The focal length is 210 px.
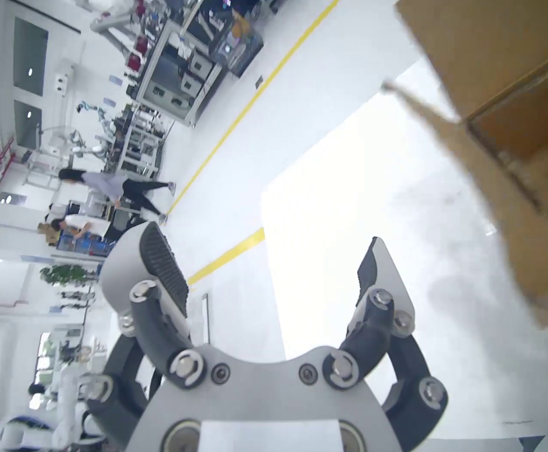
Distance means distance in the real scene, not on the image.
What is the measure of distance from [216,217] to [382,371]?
190.8cm

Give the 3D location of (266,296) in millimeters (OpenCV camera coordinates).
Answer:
(-51, 466, 1358)

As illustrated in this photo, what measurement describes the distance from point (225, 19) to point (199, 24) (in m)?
0.297

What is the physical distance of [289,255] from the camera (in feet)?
1.696

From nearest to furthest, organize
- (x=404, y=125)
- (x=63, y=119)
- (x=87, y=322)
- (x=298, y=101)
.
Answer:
(x=404, y=125), (x=298, y=101), (x=63, y=119), (x=87, y=322)

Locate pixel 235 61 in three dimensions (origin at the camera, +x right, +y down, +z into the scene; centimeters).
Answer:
(-43.2, -183.3, 223.1)

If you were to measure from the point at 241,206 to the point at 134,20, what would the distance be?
110.78 inches

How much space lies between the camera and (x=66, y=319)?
14.832 ft

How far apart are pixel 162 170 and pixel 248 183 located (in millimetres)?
3139

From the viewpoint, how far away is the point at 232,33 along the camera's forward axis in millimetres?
2053

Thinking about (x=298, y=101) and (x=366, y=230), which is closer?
(x=366, y=230)

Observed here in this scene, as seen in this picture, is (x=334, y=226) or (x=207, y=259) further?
(x=207, y=259)

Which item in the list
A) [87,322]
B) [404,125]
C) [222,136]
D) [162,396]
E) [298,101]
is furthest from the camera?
[87,322]

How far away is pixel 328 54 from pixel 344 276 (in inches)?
66.21

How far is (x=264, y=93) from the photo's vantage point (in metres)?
1.898

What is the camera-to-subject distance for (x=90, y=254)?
4.416 metres

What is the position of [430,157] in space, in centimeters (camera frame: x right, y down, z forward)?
(26.5, -11.6, 34.6)

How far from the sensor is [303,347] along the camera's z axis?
0.436 m

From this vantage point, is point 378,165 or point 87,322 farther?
point 87,322

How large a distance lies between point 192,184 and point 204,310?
163.9 cm

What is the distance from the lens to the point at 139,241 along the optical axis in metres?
0.084

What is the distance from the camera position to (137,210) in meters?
4.358

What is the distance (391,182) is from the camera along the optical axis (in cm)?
38.4
